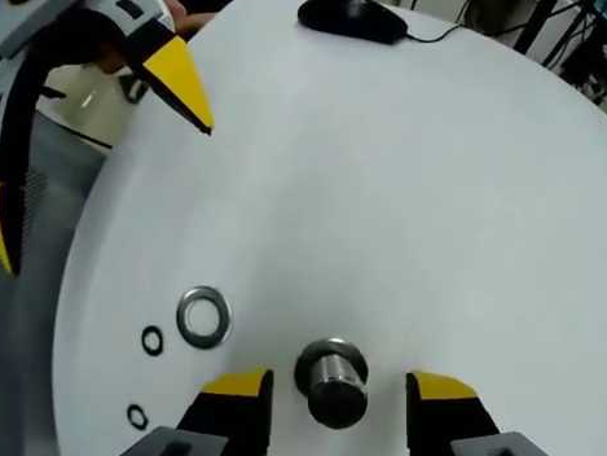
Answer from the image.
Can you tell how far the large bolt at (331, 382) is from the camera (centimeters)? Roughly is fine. 7 centimeters
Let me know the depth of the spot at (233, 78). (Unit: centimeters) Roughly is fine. 20 centimeters
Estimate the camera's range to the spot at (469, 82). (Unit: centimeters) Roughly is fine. 19 centimeters
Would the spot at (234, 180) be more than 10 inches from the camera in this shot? no
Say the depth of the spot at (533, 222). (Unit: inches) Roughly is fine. 6 inches
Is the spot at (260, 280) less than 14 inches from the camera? yes
